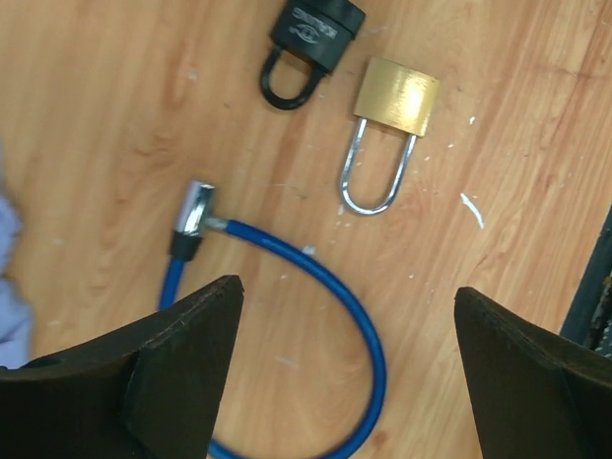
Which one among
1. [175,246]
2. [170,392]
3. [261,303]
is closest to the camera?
[170,392]

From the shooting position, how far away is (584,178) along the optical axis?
12.93 inches

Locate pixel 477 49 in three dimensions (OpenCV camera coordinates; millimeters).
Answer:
(134, -141, 323)

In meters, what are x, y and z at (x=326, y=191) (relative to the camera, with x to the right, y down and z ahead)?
(0.017, -0.030, 0.337)

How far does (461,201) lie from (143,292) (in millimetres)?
264

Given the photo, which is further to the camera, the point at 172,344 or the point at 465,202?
the point at 465,202

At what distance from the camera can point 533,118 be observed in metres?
0.326

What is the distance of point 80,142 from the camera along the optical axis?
340 mm

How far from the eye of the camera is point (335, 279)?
0.334 metres

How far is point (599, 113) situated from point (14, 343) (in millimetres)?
493

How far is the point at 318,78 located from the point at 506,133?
155mm

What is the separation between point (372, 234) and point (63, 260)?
242 mm

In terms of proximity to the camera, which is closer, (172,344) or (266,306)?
(172,344)

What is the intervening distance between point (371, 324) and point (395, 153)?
138mm

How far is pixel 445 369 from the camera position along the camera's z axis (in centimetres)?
34.7

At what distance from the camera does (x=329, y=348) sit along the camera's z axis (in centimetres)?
34.8

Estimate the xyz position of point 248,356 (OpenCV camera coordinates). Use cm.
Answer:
(-4.6, 10.3, 35.1)

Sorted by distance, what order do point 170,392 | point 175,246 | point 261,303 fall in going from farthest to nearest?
1. point 261,303
2. point 175,246
3. point 170,392

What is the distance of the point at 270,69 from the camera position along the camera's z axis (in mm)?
319

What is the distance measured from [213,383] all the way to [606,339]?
1.189 feet

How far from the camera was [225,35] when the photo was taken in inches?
12.95

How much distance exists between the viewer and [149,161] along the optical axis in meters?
0.339
